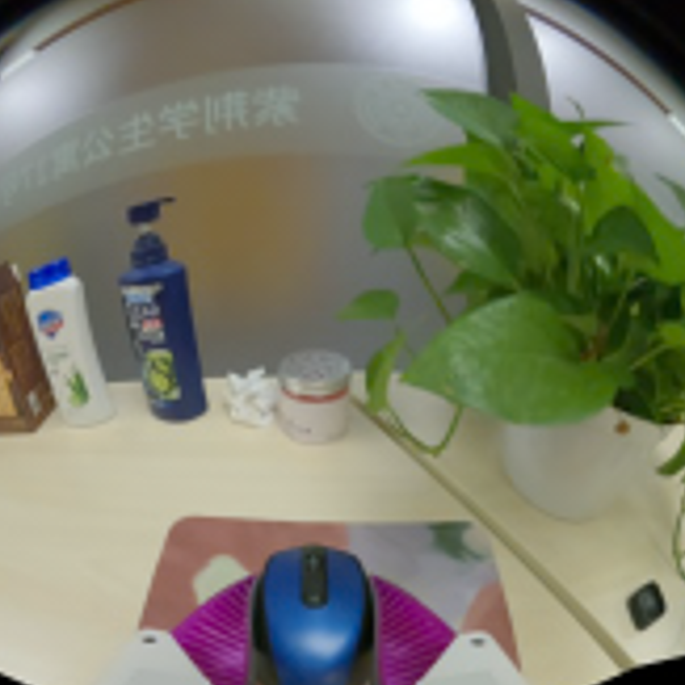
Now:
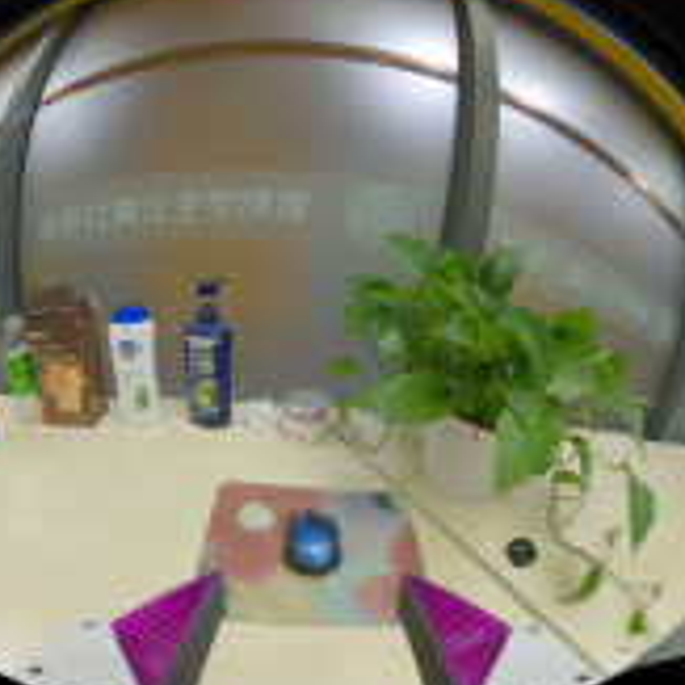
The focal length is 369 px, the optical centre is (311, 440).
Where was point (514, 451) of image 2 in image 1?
out of view
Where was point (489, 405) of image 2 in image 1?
[644, 370]
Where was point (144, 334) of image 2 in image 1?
[67, 296]
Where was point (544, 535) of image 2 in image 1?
[669, 571]
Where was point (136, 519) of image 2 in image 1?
[53, 582]
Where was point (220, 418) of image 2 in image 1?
[186, 405]
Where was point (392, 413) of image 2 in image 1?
[501, 390]
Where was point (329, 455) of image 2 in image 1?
[358, 456]
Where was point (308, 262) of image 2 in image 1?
[308, 173]
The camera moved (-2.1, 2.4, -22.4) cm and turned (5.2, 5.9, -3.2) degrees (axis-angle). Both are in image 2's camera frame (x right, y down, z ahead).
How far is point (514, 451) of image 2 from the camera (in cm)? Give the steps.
In image 1: out of view, so can't triangulate
Estimated depth ≈ 29.8 cm
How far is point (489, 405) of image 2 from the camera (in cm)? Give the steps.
In image 1: (644, 370)
Lens distortion: too large to triangulate
Estimated depth ≈ 39.3 cm
